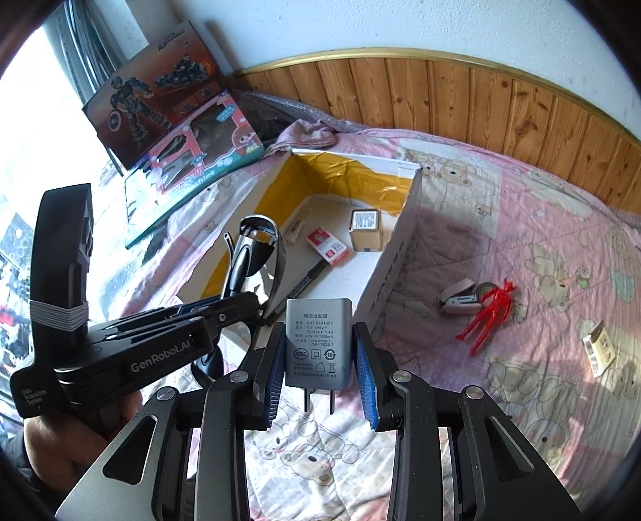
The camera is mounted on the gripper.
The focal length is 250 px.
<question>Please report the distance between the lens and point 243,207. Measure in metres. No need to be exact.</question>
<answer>approximately 0.36 metres</answer>
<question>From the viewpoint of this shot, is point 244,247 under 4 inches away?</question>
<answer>no</answer>
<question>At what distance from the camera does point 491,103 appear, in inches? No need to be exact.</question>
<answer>approximately 13 inches</answer>
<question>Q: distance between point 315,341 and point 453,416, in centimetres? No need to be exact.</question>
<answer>approximately 7 centimetres</answer>
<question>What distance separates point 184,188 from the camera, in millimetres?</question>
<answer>approximately 559 millimetres</answer>
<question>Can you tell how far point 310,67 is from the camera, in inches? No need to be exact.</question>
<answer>approximately 19 inches</answer>
